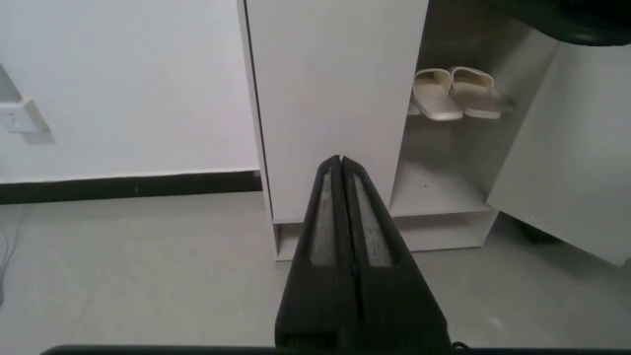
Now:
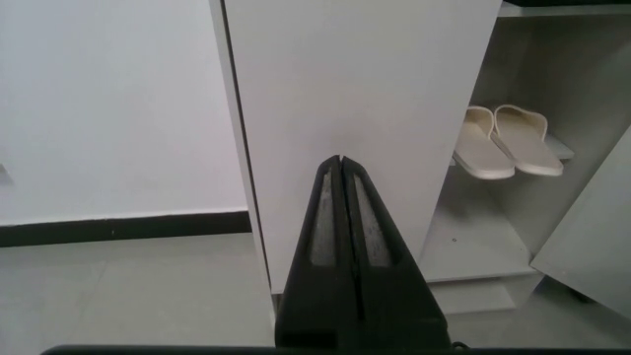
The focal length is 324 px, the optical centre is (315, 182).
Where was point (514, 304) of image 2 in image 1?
[477, 241]
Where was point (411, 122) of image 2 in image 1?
[379, 69]
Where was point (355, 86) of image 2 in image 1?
[337, 39]
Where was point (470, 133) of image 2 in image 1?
[432, 91]
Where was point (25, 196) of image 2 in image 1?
[63, 156]
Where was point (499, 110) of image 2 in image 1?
[455, 72]
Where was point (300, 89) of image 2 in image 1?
[298, 41]
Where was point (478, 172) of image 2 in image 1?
[434, 114]
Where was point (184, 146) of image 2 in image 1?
[201, 110]
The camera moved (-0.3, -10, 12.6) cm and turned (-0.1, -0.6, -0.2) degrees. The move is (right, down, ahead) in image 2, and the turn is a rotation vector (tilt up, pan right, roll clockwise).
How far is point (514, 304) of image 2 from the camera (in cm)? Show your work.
In image 1: (477, 241)
Lens distortion: small
Corrected for the turn = (477, 241) rotated by (0.1, 0.6, 0.2) degrees = (481, 241)
Disparity in y = 241 − 304 = -63 px
Pixels from centre = 241 − 182 = 59 px
Depth = (focal length × move down − pixels from centre × move ahead) / disparity = (324 × (-10) − 59 × 12.6) / (-63) = (-3240 − 743.4) / (-63) = -3983.4 / (-63) = 63.2 cm
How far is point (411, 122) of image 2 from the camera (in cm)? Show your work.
In image 1: (379, 69)
Lens distortion: small
Corrected for the turn = (379, 69) rotated by (0.1, 0.6, 0.2) degrees = (383, 68)
Disparity in y = 68 − 122 = -54 px
Pixels from centre = 68 − 182 = -114 px
Depth = (focal length × move down − pixels from centre × move ahead) / disparity = (324 × (-10) − (-114) × 12.6) / (-54) = (-3240 − (-1436.4)) / (-54) = -1803.6 / (-54) = 33.4 cm
